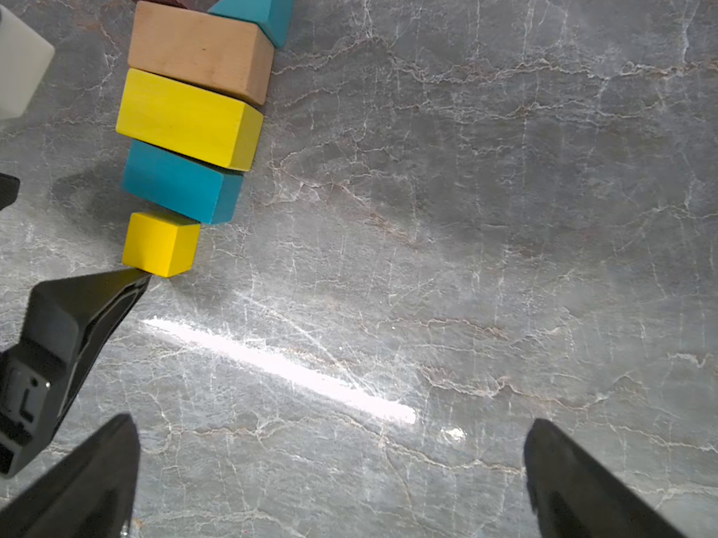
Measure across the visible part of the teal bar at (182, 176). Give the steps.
Physical size ≈ 2.5 cm
Edges: (172, 210), (188, 158)
Size in pixels = √((188 − 172)² + (210 − 158)²) = 54 px
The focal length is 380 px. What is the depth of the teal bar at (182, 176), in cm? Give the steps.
Distance = focal length × physical size ÷ size in pixels = 380 × 2.5 ÷ 54 = 17.6 cm
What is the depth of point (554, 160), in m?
0.19
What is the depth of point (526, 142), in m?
0.19
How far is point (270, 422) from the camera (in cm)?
21.5
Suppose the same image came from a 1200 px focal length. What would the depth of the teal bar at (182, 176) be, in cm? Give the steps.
Distance = focal length × physical size ÷ size in pixels = 1200 × 2.5 ÷ 54 = 55.6 cm
